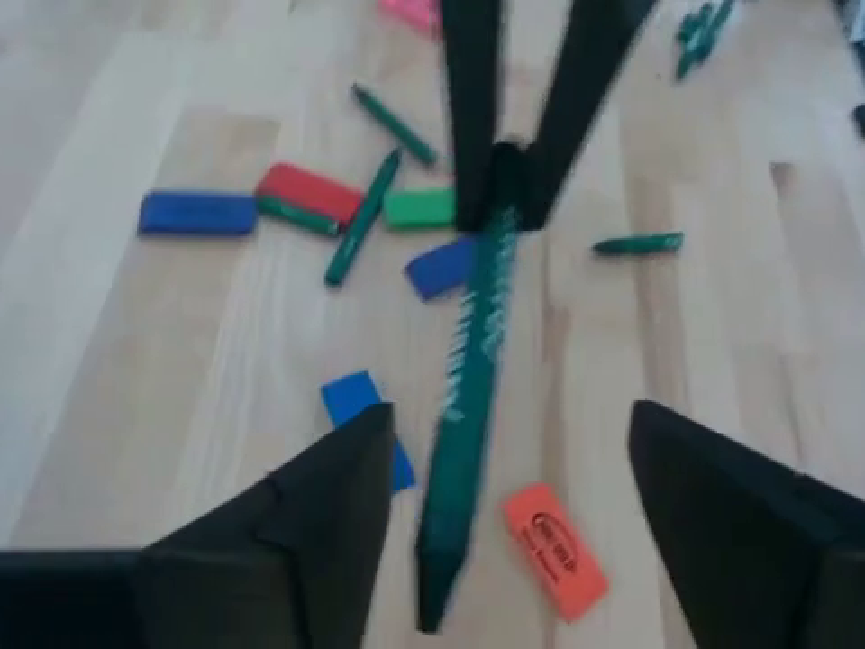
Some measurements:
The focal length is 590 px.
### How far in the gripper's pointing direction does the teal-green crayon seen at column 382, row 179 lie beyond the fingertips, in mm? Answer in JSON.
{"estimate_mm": 199}

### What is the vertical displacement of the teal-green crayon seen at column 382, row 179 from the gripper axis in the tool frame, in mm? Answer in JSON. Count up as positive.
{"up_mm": 27}

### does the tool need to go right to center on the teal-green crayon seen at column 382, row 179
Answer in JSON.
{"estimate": false}

